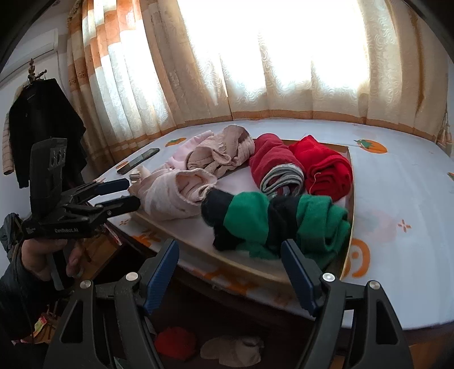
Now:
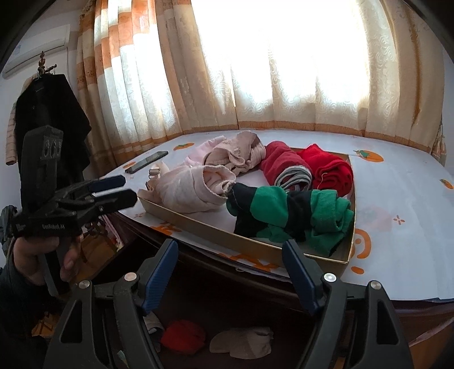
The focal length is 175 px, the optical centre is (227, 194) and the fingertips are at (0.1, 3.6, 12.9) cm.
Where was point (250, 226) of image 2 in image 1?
[228, 238]
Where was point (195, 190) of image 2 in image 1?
[170, 199]
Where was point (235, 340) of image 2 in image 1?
[224, 348]
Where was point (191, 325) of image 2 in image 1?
[183, 332]
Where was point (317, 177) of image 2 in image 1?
[309, 177]
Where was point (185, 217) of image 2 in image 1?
[160, 227]
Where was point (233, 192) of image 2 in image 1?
[206, 202]
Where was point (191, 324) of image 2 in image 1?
[182, 331]
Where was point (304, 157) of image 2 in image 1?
[296, 151]
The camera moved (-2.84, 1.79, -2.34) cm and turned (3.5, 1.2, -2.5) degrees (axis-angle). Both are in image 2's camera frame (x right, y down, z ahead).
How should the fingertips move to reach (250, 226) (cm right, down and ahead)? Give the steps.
Same point in image 1: (228, 238)
Lens distortion: small
With the camera's turn undone = (228, 238) rotated by (-3.5, -1.2, 2.5) degrees = (222, 249)
Shift in x = 222 − 250 = -28 px
Pixels from centre = 222 − 227 = -5 px
Depth = (focal length × move right − pixels from centre × move ahead) / shift = (175 × (-2.84) − (-5) × (-2.34)) / (-28) = (-497 − 11.7) / (-28) = -508.7 / (-28) = 18.2 cm
Right of the camera = (x − centre x) × depth / focal length = (250 − 227) × 18.2 / 175 = 2.4 cm
Down from the camera = (y − centre y) × depth / focal length = (226 − 194) × 18.2 / 175 = 3.3 cm
From the fingertips = (right, down, depth) − fingertips = (2.4, 3.3, 18.2) − (0.1, 3.6, 12.9) = (2.3, -0.3, 5.3) cm
Between the fingers? no
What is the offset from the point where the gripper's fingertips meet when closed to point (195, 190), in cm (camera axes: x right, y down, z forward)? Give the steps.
Same point in image 1: (170, 199)
Lens distortion: small
With the camera's turn undone = (170, 199) rotated by (-3.5, -1.2, 2.5) degrees = (165, 207)
Shift in x = 165 − 195 = -30 px
Pixels from centre = 165 − 227 = -62 px
Depth = (focal length × move right − pixels from centre × move ahead) / shift = (175 × (-2.84) − (-62) × (-2.34)) / (-30) = (-497 − 145.08) / (-30) = -642.08 / (-30) = 21.4 cm
Right of the camera = (x − centre x) × depth / focal length = (195 − 227) × 21.4 / 175 = -3.9 cm
Down from the camera = (y − centre y) × depth / focal length = (190 − 194) × 21.4 / 175 = -0.5 cm
From the fingertips = (right, down, depth) − fingertips = (-3.9, -0.5, 21.4) − (0.1, 3.6, 12.9) = (-4.0, -4.1, 8.5) cm
Between the fingers? no
